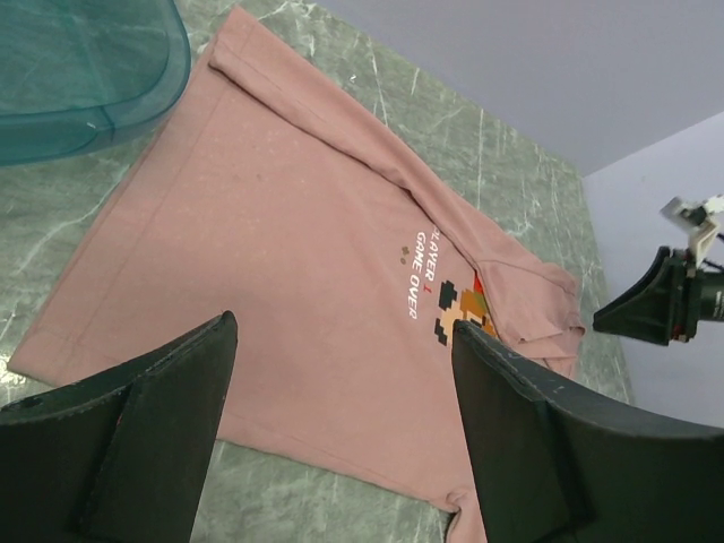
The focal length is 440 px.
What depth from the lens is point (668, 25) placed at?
60.4 centimetres

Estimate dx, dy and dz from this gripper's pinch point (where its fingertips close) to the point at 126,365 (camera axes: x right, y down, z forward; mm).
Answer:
(-47, 3, -51)

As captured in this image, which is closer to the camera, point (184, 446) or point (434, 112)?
point (184, 446)

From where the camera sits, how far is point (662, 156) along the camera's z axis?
32.75 inches

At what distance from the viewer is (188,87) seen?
0.389 m

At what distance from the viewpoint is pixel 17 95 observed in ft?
0.991

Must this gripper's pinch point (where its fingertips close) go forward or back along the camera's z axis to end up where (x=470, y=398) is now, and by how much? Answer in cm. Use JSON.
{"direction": "back", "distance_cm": 2.4}

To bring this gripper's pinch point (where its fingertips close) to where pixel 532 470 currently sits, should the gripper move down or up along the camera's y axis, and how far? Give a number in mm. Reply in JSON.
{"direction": "down", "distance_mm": 18}

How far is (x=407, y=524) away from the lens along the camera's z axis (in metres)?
0.397

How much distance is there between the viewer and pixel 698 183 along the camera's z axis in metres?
0.777

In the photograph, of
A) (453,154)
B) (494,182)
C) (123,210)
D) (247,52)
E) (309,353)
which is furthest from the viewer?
(494,182)

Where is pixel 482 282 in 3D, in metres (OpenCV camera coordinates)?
(0.158, 0.010, 0.573)

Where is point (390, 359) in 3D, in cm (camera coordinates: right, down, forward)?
(3.0, 8.4, 44.0)

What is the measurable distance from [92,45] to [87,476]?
0.388m

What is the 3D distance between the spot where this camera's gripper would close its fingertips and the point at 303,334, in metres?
0.243

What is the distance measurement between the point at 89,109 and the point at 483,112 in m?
0.627

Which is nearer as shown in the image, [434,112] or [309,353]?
[309,353]

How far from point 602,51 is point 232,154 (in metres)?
0.572

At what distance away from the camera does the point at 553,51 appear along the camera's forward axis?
636 mm

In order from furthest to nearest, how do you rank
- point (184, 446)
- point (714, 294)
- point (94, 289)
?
point (714, 294)
point (94, 289)
point (184, 446)

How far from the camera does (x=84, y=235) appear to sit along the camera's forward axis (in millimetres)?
302

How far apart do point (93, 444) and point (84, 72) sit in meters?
0.363

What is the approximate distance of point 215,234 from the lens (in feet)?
1.188

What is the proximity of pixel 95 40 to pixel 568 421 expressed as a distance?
0.427m

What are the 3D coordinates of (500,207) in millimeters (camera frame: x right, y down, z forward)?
(213, -101, 671)

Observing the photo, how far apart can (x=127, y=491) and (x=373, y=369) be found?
0.349 m

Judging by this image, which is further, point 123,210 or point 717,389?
point 717,389
